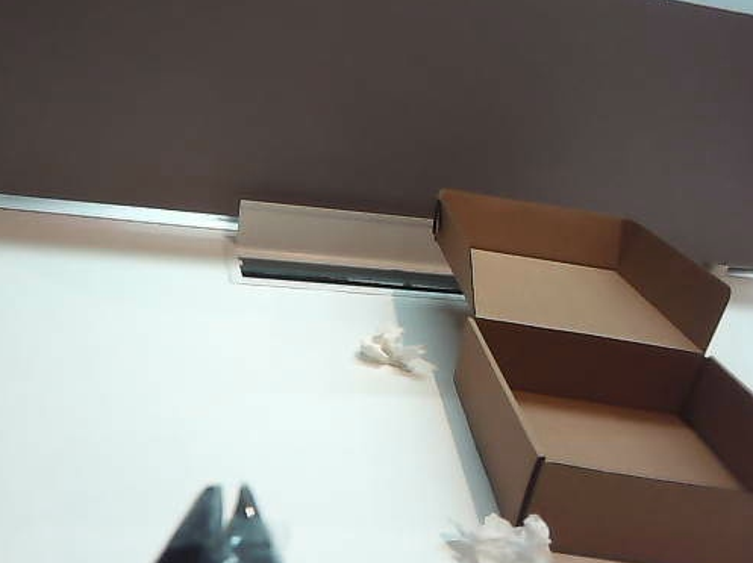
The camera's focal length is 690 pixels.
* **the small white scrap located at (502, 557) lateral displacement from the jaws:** 4.8 in right
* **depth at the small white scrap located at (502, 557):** 14.9 in
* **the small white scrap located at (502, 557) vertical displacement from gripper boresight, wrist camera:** 10.1 in down
